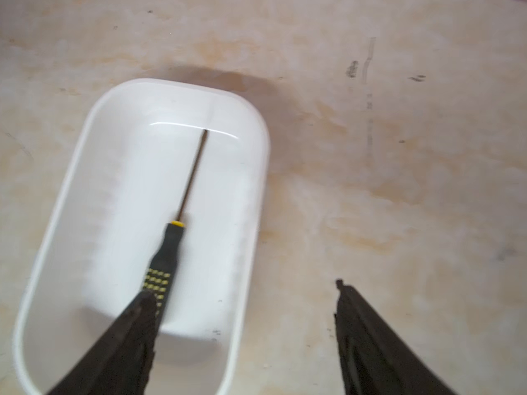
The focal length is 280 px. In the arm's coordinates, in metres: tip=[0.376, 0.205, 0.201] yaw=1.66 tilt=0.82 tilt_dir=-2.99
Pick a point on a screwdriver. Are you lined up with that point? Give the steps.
Screwdriver: pixel (159, 279)
Where the gripper would land if it went straight down: (253, 284)
Gap right in the image ≈ -0.087 m
Gap up in the image ≈ 0.004 m
Image right, in the arm's axes = (cos(yaw), sin(yaw)) = (cos(1.66), sin(1.66)) = (-0.089, 0.996)
Image up, in the arm's axes = (-sin(yaw), cos(yaw)) = (-0.996, -0.089)
Move = gap right × image right + gap up × image up = -0.087 × (-0.089, 0.996) + 0.004 × (-0.996, -0.089) = (0.004, -0.087) m
New position = tip + move = (0.376, 0.205) + (0.004, -0.087) = (0.380, 0.118) m
Length of the move = √(0.004² + (-0.087)²) = 0.087 m
Lined up (within 0.02 m)? 0.087 ≥ 0.02, so no
